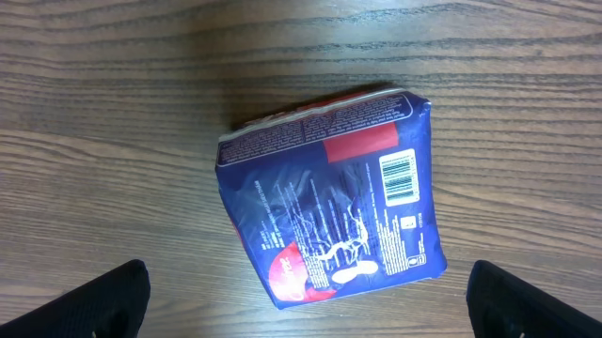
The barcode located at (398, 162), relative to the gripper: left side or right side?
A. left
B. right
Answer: B.
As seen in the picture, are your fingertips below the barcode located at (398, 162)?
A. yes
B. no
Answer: A.
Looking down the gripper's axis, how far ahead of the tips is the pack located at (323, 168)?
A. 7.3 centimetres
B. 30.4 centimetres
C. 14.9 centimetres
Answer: A.
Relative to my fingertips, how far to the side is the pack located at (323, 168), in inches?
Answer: right by 0.5 inches
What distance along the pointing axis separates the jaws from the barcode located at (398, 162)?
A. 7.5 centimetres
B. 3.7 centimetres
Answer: A.
